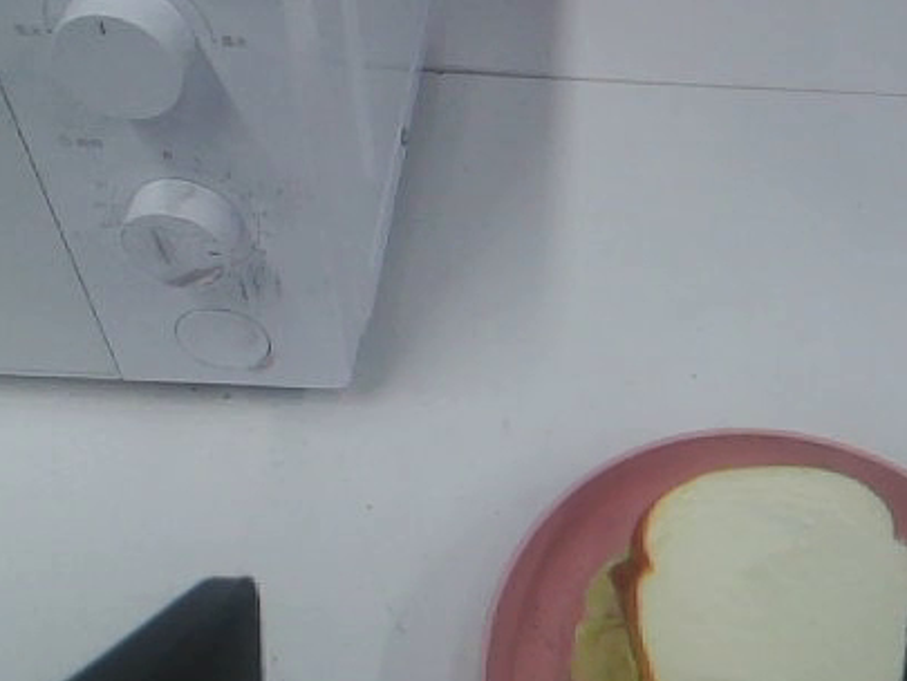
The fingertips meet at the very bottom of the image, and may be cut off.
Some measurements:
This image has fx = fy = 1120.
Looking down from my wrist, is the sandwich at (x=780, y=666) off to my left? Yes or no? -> no
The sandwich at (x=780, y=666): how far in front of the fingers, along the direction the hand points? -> The sandwich at (x=780, y=666) is 19.6 cm ahead.
